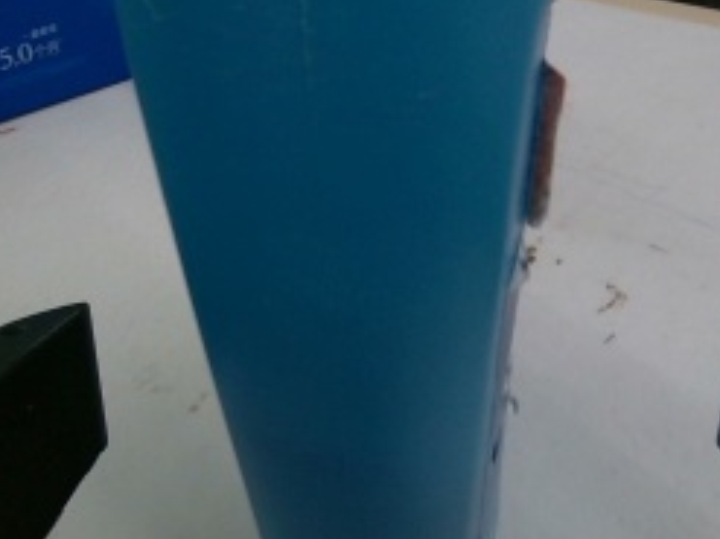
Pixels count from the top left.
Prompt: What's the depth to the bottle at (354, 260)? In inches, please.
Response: The depth is 2.4 inches.

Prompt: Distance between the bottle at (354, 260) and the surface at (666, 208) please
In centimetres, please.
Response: It's about 21.1 centimetres.

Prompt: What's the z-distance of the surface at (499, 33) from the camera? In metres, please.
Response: Maybe 0.053 metres.

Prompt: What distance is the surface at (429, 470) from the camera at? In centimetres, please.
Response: Looks like 8.3 centimetres.

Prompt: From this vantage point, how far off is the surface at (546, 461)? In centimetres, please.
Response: Roughly 15.6 centimetres from the viewpoint.

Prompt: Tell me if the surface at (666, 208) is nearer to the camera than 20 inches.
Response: Yes

